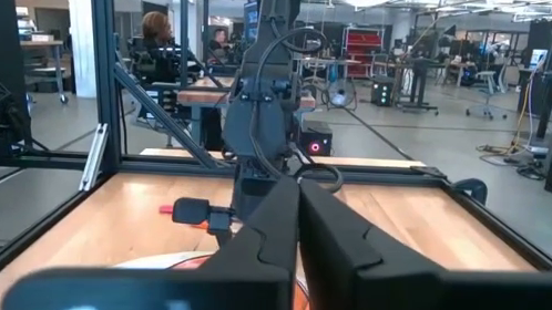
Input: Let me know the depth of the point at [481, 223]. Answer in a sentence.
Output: The estimated depth of the point at [481, 223] from the camera is 2.1 ft.
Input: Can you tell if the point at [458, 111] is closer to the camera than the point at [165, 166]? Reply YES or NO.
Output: NO
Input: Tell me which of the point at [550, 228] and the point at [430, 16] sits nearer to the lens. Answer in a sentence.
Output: When the point at [550, 228] and the point at [430, 16] are compared by distance to the camera, the closer is the point at [550, 228].
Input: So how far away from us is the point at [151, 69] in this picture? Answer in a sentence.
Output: From where the picture was taken, the point at [151, 69] is about 6.6 ft away.
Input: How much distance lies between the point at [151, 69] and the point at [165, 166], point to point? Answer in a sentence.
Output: The direct distance between the point at [151, 69] and the point at [165, 166] works out to 4.7 ft.
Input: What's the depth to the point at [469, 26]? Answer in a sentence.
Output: The distance from the camera to the point at [469, 26] is 15.5 ft.
